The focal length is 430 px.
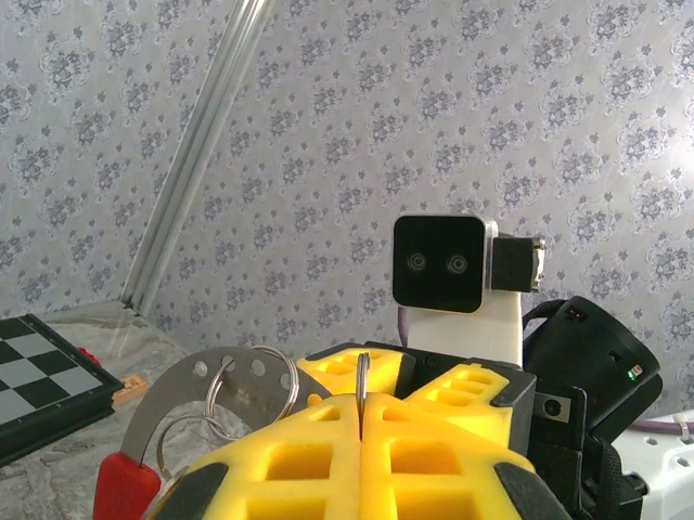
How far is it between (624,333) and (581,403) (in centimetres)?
7.9

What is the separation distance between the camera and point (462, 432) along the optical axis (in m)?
0.072

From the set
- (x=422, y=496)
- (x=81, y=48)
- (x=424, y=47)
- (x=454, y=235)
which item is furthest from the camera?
(x=424, y=47)

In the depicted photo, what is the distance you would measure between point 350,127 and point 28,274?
21.37 inches

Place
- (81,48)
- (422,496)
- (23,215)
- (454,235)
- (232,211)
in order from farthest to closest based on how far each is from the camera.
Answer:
1. (232,211)
2. (23,215)
3. (81,48)
4. (454,235)
5. (422,496)

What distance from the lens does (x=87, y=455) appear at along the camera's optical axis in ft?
1.519

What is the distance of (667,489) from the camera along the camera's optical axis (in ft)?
0.815

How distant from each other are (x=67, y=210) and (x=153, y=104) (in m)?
0.211

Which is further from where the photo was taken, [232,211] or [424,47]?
[232,211]

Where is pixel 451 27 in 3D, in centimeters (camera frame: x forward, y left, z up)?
(65.7, -15.5, 36.3)

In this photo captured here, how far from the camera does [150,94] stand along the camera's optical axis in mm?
663

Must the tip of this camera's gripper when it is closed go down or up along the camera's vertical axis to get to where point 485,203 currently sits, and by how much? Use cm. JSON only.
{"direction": "up", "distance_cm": 12.4}

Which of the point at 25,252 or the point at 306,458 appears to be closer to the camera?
the point at 306,458

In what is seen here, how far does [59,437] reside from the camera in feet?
1.516

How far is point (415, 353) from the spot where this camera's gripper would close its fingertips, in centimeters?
8.9

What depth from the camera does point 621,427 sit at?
9.35 inches

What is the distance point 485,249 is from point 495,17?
0.613 meters

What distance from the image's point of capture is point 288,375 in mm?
99

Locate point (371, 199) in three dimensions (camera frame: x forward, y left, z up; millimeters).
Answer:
(711, -32, 101)

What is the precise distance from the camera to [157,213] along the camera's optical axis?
31.40 inches

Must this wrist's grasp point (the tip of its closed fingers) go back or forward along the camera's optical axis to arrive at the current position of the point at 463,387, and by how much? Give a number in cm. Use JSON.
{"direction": "forward", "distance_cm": 3.9}

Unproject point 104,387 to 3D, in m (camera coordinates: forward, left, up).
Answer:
(0.511, 0.300, -0.154)

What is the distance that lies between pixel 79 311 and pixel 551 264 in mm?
763

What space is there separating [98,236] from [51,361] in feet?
0.858

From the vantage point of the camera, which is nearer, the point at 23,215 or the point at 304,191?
the point at 23,215

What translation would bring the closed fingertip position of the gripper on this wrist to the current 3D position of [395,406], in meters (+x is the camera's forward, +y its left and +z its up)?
(-0.011, -0.007, 0.007)

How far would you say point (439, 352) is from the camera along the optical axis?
187mm
